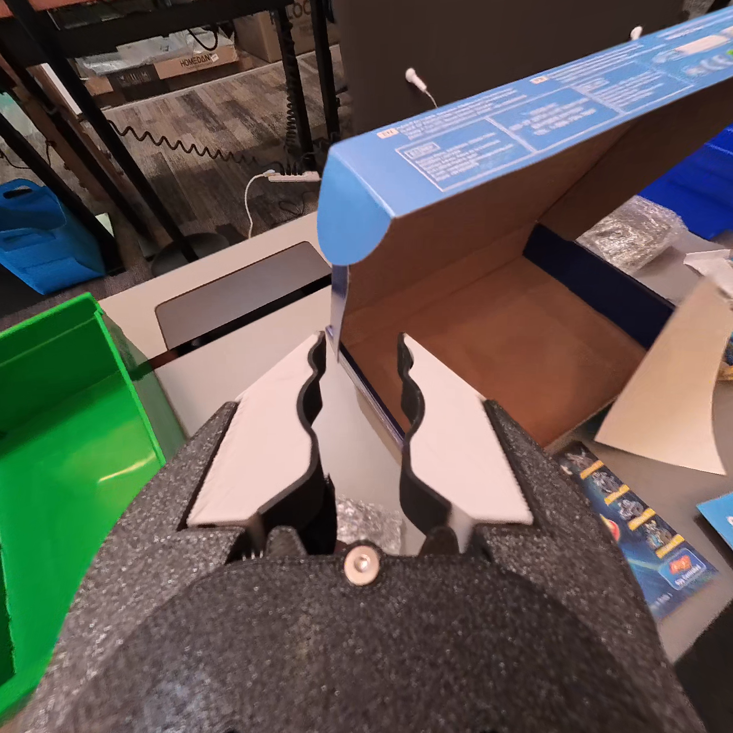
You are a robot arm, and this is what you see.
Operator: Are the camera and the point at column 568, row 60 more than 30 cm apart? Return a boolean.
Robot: True
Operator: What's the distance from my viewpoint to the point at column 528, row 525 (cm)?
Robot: 6.2
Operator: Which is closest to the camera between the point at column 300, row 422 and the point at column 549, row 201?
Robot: point at column 300, row 422
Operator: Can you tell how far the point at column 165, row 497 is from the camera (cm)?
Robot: 6.6
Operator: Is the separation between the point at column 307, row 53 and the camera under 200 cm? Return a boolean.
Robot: False
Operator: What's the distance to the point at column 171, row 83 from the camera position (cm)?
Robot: 268.4
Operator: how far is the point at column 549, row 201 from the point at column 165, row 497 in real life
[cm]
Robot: 43.8
